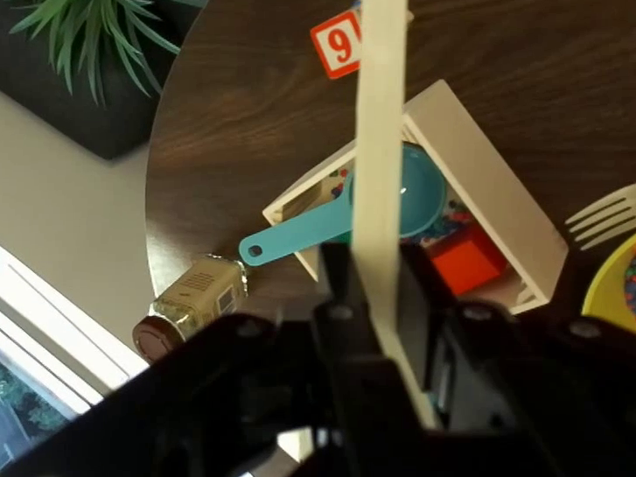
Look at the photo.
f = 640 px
More than 0.12 m between the camera and pixel (400, 316)? Return a boolean.
Answer:
True
For this image, is pixel (271, 149) less than 0.3 m away from the camera? Return a boolean.
Answer:
False
Please tell me whether pixel (425, 123) or pixel (27, 369) is farther from the camera.
Answer:
Pixel (27, 369).
Identify whichever of pixel (258, 270) and pixel (388, 337) lies farther from the camera.
Answer:
Pixel (258, 270).
Give me the depth of pixel (1, 201).
Answer:
1.182 m.
